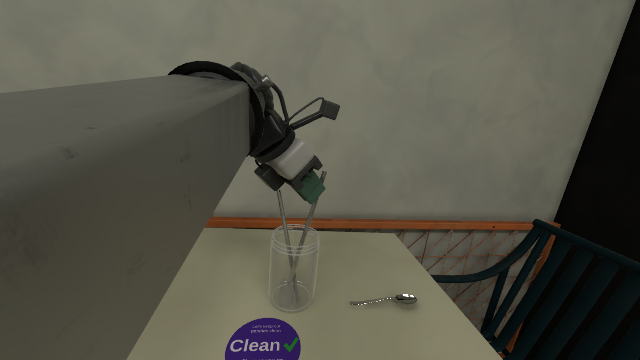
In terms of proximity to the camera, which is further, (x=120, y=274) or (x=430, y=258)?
(x=430, y=258)

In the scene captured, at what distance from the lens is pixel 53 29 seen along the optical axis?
0.587 m

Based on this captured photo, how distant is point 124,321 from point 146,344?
1.338 feet

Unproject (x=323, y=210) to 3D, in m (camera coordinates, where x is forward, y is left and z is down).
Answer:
(0.841, -0.012, 0.105)

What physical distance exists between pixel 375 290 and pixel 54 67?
3.066 ft

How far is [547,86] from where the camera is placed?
0.862 m

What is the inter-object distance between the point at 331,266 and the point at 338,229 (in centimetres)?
28.5

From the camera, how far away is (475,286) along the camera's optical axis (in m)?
1.067

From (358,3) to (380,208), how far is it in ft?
2.084

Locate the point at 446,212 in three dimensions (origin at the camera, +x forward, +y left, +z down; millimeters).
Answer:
(933, -481, 124)

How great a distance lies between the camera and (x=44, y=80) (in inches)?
24.06

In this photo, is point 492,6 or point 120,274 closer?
point 120,274

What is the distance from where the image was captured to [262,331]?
401 millimetres

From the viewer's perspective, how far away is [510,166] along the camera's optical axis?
0.927 m

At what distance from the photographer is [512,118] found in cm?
87.2

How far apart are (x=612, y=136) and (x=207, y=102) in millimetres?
1328

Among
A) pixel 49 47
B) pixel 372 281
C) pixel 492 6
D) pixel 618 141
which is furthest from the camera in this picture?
pixel 618 141

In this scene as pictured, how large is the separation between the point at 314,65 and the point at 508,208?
92.9cm

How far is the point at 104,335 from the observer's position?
0.062m

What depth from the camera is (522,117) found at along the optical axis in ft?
2.881

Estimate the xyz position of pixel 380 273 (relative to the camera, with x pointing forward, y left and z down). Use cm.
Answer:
(58.3, -14.4, 22.2)

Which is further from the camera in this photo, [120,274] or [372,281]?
[372,281]

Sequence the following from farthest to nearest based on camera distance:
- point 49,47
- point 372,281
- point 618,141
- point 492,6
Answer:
1. point 618,141
2. point 492,6
3. point 49,47
4. point 372,281
